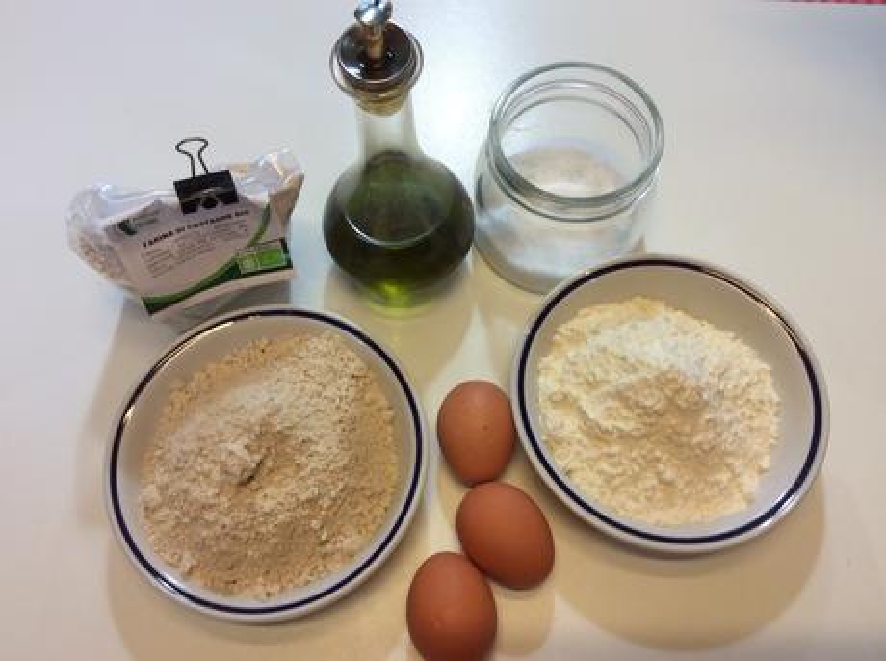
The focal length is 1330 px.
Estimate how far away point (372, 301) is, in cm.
77.7
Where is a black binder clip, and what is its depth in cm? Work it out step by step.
Pixel: (203, 184)
Edges: (185, 139), (214, 207)
Span in the image = √((214 - 185)² + (207 - 139)²) = 74 px
Actual span ≈ 3.8 cm
Depth = focal length × actual span / span in the image = 1330 × 3.8 / 74 = 68.3 cm
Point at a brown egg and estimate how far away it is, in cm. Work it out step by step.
Pixel: (505, 534)
Edges: (470, 490), (542, 581)
Span in the image = √((542 - 470)² + (581 - 490)²) = 116 px
Actual span ≈ 5.8 cm
Depth = focal length × actual span / span in the image = 1330 × 5.8 / 116 = 66.5 cm
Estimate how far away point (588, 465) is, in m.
0.70
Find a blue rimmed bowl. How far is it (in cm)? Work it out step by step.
Pixel: (147, 423)
Edges: (108, 503), (420, 411)
Span in the image = √((420 - 108)² + (503 - 411)²) = 325 px
Actual span ≈ 17.1 cm
Depth = focal length × actual span / span in the image = 1330 × 17.1 / 325 = 70.0 cm
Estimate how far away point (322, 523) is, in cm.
67.7
